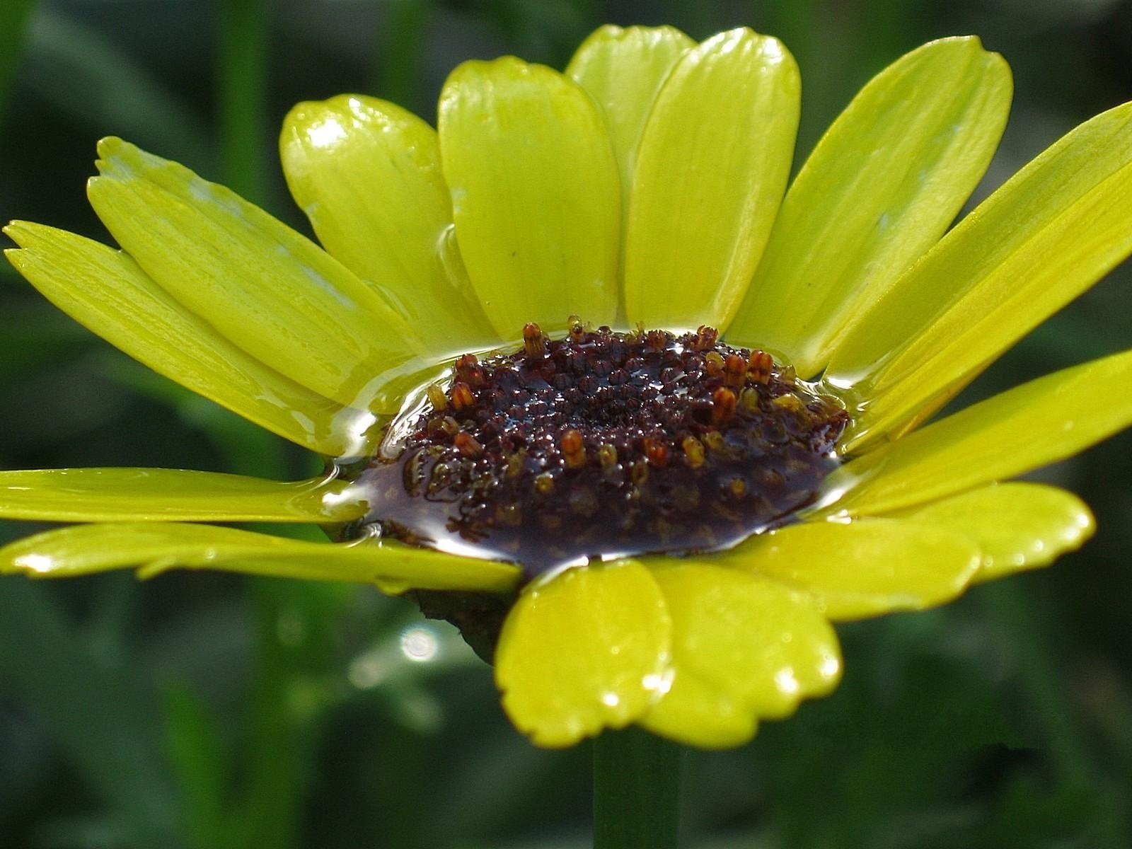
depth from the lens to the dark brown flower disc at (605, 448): about 8.1 cm
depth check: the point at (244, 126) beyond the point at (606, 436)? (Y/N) Y
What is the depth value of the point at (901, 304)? about 8.4 cm
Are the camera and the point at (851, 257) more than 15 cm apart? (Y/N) N
